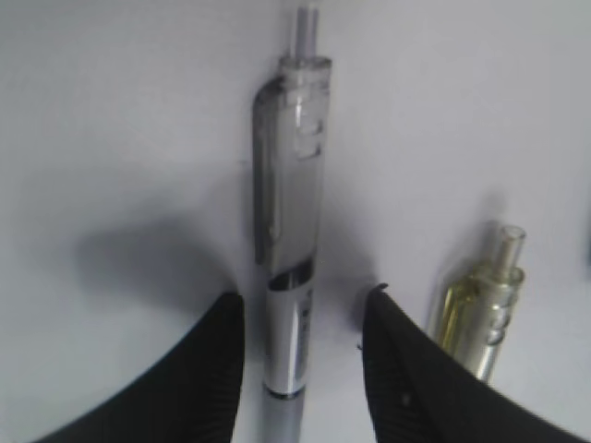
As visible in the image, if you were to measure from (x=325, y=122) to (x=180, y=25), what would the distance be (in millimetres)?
34

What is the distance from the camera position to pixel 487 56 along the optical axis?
0.312ft

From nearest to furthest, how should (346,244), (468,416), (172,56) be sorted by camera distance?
(468,416)
(172,56)
(346,244)

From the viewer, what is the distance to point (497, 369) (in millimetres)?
133

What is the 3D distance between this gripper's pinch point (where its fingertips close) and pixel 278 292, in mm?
22

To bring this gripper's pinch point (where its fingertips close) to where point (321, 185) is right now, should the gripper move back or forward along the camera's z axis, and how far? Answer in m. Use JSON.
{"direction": "back", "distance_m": 0.019}

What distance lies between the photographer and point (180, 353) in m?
0.088

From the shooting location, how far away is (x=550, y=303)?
0.125 m

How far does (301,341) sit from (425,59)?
71 millimetres

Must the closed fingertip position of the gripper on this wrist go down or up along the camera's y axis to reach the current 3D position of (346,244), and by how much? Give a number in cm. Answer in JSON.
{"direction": "up", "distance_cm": 2.3}

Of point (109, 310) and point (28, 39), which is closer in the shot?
point (28, 39)

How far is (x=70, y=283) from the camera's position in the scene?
4.32 inches

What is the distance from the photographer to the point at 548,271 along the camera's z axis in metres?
0.120

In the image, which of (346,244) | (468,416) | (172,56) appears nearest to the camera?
(468,416)

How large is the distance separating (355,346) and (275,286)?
0.121ft

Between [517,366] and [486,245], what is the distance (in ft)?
0.148

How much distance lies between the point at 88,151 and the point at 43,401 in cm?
7.4

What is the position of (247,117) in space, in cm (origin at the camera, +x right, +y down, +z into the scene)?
(-1.0, -1.9, 9.6)

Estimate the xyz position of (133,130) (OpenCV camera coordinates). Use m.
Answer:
(-0.034, -0.016, 0.096)

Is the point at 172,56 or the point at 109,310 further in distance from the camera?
the point at 109,310

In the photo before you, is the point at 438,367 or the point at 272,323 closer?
the point at 438,367

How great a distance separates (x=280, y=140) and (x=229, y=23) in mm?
24

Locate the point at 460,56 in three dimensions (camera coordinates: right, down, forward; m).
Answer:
(0.034, -0.031, 0.095)

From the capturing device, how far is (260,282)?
11.4cm

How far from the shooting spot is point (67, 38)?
0.087 metres

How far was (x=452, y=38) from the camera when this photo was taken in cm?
9.3

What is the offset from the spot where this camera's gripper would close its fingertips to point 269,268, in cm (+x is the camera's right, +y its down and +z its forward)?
(-0.8, -1.8, -1.8)
